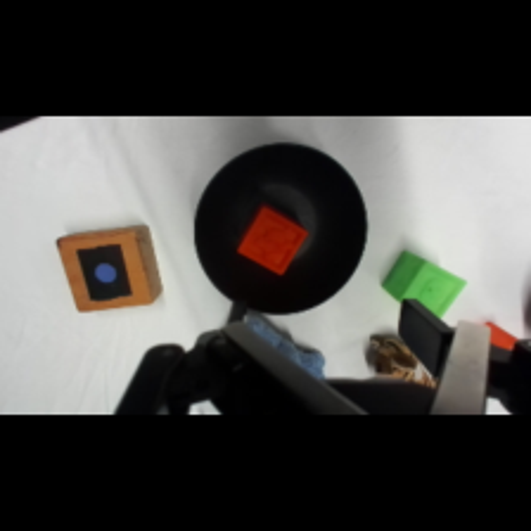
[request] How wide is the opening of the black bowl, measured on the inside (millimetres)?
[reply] 163 millimeters
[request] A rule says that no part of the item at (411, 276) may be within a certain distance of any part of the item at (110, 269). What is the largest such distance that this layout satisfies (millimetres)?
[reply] 275 millimeters
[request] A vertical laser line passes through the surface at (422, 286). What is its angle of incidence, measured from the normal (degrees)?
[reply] 4°
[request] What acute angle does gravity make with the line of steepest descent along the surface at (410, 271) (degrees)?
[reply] 2°
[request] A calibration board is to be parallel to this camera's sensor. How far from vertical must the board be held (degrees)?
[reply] 75°
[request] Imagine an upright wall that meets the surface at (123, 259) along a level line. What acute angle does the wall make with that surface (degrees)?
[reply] 89°
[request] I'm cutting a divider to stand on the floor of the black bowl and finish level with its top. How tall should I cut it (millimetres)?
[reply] 59 millimeters
